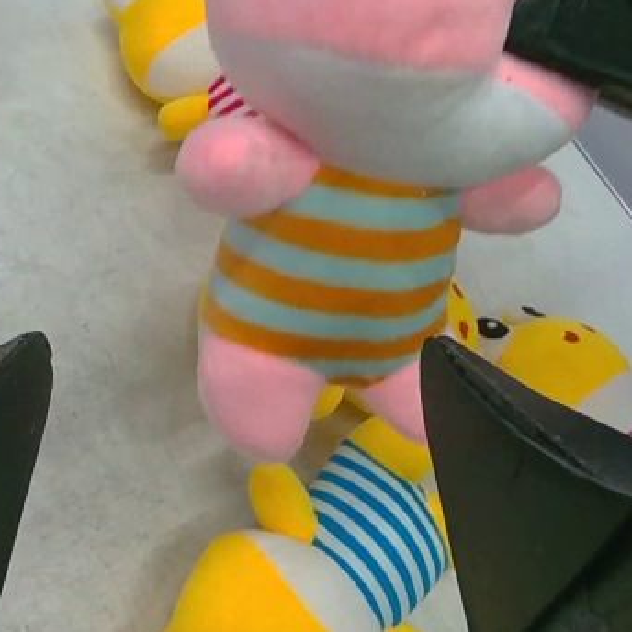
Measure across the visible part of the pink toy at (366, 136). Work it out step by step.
Real size: about 10.7 cm
Endpoints: (192, 132), (567, 142)
Size in the image = sqrt((567 - 192)^2 + (142 - 132)^2) = 375 px
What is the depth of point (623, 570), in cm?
6.5
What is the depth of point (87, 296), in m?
0.431
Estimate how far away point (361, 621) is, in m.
0.316
